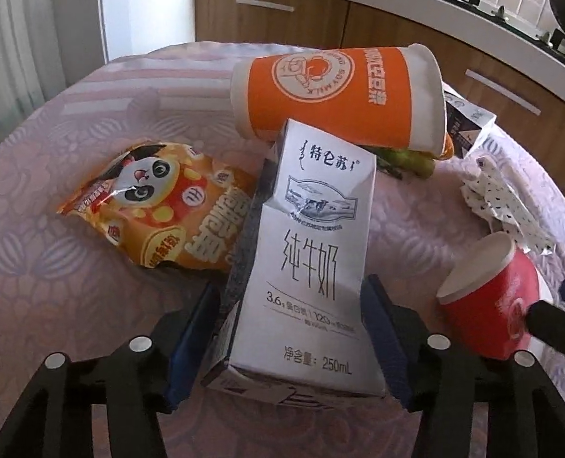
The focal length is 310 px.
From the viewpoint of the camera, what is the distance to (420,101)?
0.446 feet

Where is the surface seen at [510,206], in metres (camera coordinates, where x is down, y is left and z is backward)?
(-0.012, -0.144, -0.155)

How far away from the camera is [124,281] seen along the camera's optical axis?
133 mm

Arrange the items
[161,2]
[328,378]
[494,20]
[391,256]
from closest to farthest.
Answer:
[328,378]
[391,256]
[494,20]
[161,2]

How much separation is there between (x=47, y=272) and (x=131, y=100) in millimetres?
160

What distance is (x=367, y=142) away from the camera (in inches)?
6.24

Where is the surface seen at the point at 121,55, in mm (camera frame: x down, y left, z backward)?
(-358, 344, -507)

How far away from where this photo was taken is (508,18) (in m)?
0.570

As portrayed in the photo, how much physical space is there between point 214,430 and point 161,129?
0.190 metres

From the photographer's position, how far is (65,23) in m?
0.494

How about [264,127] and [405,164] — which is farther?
[405,164]

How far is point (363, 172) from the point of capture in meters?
0.153

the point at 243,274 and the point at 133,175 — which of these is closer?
the point at 243,274

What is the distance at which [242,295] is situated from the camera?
9.5 cm

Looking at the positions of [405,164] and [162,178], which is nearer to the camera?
[162,178]

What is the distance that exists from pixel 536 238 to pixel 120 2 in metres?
0.717

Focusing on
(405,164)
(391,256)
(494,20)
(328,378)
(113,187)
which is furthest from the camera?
(494,20)

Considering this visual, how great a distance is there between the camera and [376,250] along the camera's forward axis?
6.47 inches

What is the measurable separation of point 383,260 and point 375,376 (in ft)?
0.256

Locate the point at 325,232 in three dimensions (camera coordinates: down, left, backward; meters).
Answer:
(0.001, -0.018, -0.129)

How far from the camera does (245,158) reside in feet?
0.633

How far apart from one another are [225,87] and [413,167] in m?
0.168

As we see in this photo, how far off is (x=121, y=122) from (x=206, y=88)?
79 millimetres
